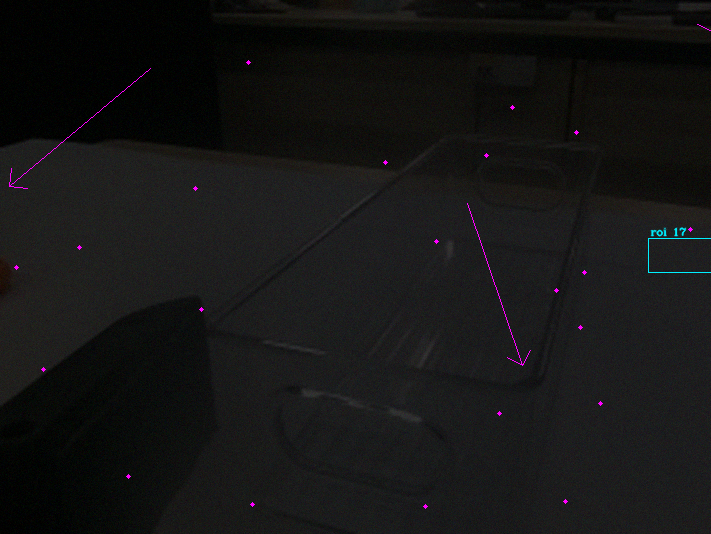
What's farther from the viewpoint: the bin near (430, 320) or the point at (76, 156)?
The point at (76, 156)
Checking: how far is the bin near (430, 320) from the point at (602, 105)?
Approximately 1313 mm
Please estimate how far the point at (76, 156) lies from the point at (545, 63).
Approximately 1158 mm
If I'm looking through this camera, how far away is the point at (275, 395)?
Approximately 173 mm
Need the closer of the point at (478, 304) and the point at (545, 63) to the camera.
The point at (478, 304)
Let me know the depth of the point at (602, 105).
Approximately 1404 mm
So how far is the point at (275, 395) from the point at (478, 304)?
Approximately 176 mm
